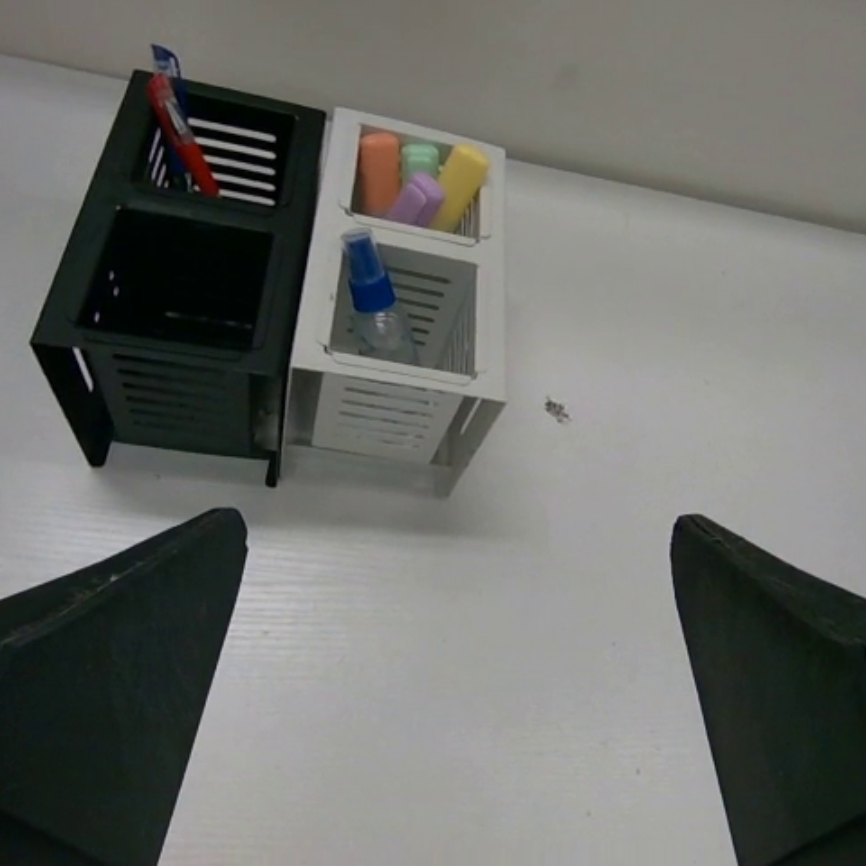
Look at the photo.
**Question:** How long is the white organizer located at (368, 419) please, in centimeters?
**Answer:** 21.9 cm

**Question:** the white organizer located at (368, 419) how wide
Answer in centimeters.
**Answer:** 10.4 cm

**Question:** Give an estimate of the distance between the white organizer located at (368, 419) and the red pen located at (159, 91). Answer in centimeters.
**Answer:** 20.9 cm

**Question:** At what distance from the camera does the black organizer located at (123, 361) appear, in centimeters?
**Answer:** 32.0 cm

